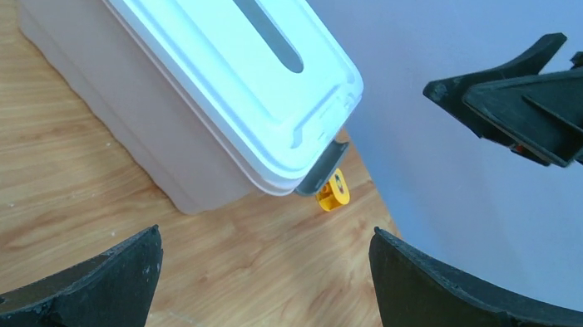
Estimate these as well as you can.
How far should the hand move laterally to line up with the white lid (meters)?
0.008 m to the right

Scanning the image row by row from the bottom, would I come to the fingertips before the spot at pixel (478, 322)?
no

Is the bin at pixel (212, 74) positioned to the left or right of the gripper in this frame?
left

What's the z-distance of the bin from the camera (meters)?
0.244 m

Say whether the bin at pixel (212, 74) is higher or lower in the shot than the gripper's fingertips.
higher

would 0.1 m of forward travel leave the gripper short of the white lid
yes

